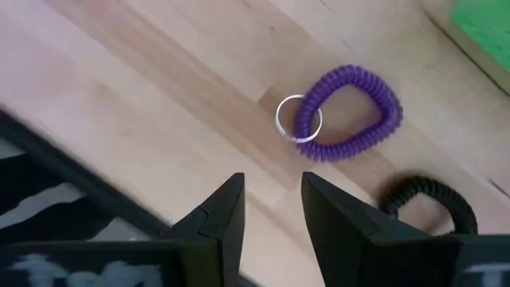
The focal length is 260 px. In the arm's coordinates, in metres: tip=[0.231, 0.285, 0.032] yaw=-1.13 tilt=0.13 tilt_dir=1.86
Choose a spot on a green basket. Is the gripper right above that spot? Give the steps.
Green basket: pixel (480, 15)
Spot straight below the gripper: (281, 151)
Offset right in the image ≈ 0.079 m
Offset up in the image ≈ 0.068 m
Image right, in the arm's axes = (cos(yaw), sin(yaw)) = (cos(-1.13), sin(-1.13)) = (0.427, -0.904)
Image up, in the arm's axes = (-sin(yaw), cos(yaw)) = (0.904, 0.427)
Move = offset right · image right + offset up · image up = 0.079 · (0.427, -0.904) + 0.068 · (0.904, 0.427) = (0.095, -0.042) m
Target = tip + move = (0.231, 0.285) + (0.095, -0.042) = (0.326, 0.243) m
Length of the move = √(0.095² + (-0.042)²) = 0.104 m
Lined up (within 0.02 m)? 0.104 ≥ 0.02, so no
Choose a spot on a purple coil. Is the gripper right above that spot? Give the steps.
Purple coil: pixel (347, 75)
Spot straight below the gripper: (281, 151)
Offset right in the image ≈ 0.031 m
Offset up in the image ≈ 0.042 m
Image right, in the arm's axes = (cos(yaw), sin(yaw)) = (cos(-1.13), sin(-1.13)) = (0.427, -0.904)
Image up, in the arm's axes = (-sin(yaw), cos(yaw)) = (0.904, 0.427)
Move = offset right · image right + offset up · image up = 0.031 · (0.427, -0.904) + 0.042 · (0.904, 0.427) = (0.051, -0.010) m
Target = tip + move = (0.231, 0.285) + (0.051, -0.010) = (0.282, 0.275) m
Length of the move = √(0.051² + (-0.010)²) = 0.052 m
Lined up (within 0.02 m)? 0.052 ≥ 0.02, so no
